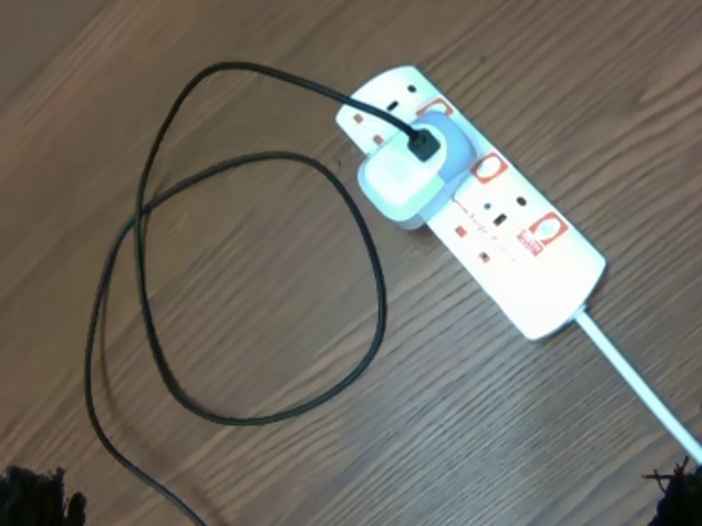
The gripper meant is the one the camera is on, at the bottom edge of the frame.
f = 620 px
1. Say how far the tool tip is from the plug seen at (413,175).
0.288 m
